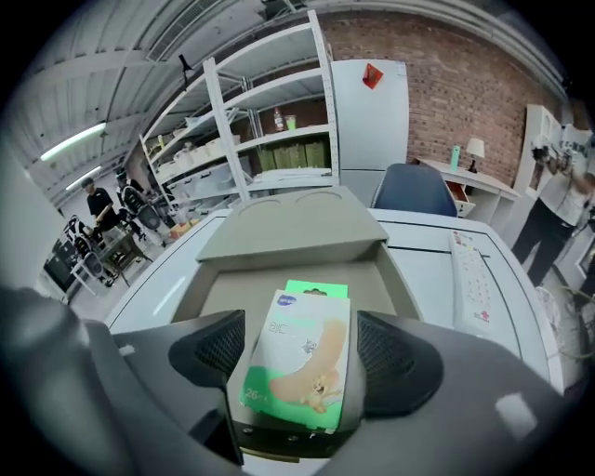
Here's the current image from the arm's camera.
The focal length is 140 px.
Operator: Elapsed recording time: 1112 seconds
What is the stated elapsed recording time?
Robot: The stated elapsed recording time is 1112 seconds.
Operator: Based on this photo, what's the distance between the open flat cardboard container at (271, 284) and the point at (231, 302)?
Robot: Approximately 6 centimeters
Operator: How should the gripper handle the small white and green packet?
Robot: It should hold the packet gently by its two sides so that the packaging is not crushed.
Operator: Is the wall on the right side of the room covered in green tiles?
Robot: No, it is brick.
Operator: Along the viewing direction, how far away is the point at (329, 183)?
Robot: Approximately 114 centimeters
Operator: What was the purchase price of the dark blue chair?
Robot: The price of the chair cannot be determined from the photo.
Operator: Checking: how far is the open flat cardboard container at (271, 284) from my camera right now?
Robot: Approximately 17 centimeters
